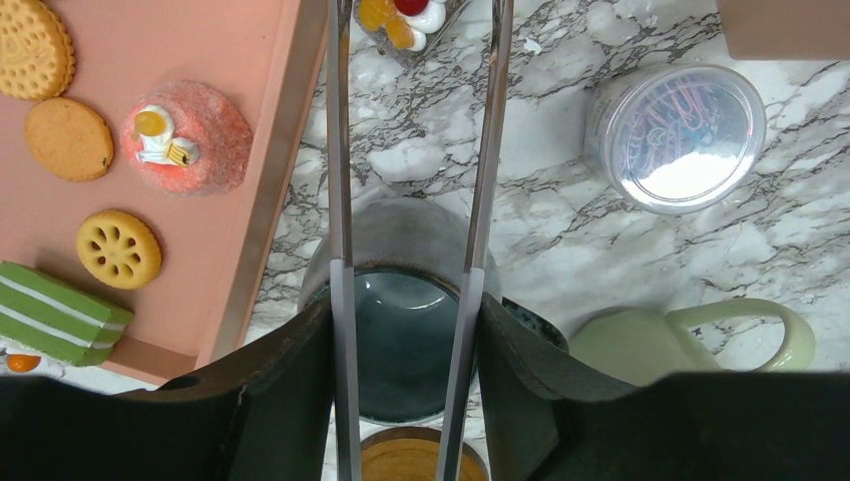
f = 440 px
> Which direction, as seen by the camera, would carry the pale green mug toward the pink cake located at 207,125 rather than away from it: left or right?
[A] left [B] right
A
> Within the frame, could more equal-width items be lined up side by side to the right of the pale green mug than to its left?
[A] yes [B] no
B
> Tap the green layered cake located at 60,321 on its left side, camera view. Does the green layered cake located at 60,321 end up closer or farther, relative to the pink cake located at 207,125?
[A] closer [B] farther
A
